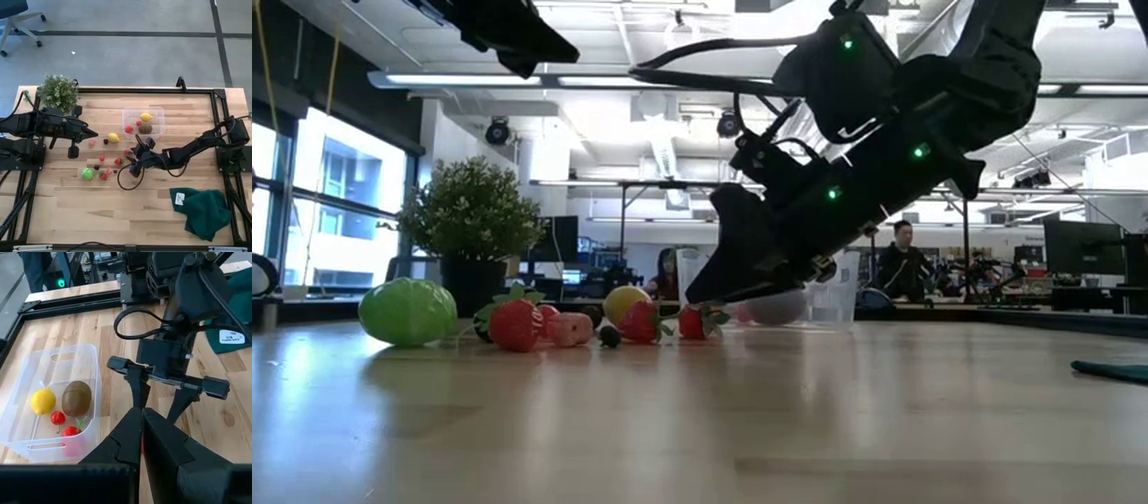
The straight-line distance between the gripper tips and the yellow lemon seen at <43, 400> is 35 centimeters.
